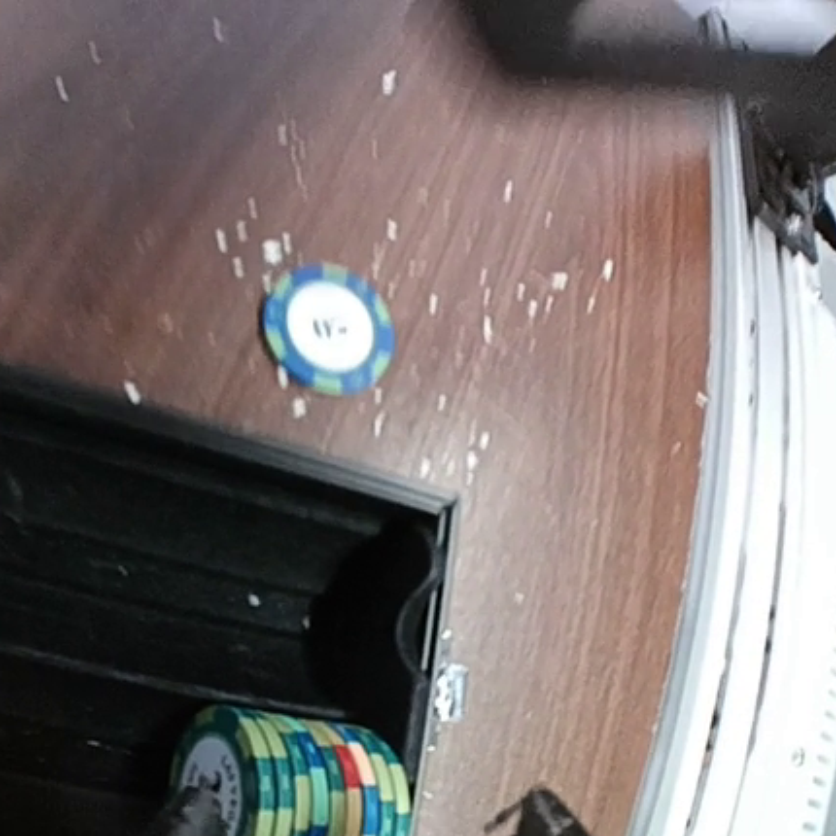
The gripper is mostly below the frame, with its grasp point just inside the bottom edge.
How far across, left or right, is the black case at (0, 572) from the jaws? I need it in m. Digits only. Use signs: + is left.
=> +0.082
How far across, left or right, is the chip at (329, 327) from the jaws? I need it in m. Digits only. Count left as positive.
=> +0.012
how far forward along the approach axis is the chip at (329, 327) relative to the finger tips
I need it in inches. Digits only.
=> 4.9
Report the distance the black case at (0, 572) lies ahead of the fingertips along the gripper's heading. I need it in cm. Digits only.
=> 4.7
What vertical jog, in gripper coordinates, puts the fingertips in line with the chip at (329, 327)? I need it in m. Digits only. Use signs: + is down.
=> -0.051
